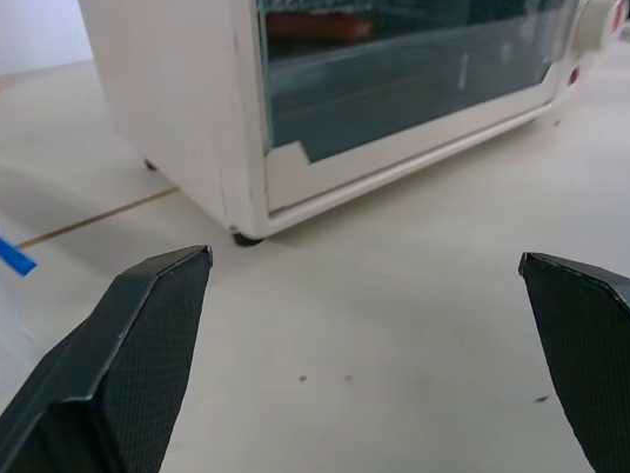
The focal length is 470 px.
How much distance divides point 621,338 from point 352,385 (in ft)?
0.393

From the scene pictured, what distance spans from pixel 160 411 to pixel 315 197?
176mm

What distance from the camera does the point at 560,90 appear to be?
0.352 metres

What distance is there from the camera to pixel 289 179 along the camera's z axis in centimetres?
22.4

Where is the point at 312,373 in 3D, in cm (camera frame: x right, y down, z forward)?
(-0.1, 5.4, 18.4)

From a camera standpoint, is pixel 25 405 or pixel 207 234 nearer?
pixel 25 405

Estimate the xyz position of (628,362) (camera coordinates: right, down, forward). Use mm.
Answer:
(47, 19, 66)

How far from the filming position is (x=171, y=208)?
0.291 meters

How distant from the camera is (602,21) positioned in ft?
0.986

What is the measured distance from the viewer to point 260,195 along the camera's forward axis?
217 mm

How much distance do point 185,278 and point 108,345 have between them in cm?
2.5

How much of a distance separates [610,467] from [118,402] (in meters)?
0.073

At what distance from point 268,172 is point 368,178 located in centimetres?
6.6

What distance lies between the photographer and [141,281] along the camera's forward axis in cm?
7.5

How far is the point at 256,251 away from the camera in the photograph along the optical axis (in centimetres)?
25.9

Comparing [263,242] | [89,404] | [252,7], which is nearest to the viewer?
[89,404]

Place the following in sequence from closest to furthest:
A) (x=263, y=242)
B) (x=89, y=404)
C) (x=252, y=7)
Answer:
(x=89, y=404) → (x=252, y=7) → (x=263, y=242)

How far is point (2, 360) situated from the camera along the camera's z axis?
188 mm

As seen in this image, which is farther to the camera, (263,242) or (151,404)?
(263,242)

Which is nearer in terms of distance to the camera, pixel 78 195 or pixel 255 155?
pixel 255 155

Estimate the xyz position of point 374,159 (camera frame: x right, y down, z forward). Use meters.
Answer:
(0.033, -0.042, 0.253)

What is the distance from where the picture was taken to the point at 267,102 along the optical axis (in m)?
0.200

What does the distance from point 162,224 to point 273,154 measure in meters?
0.101
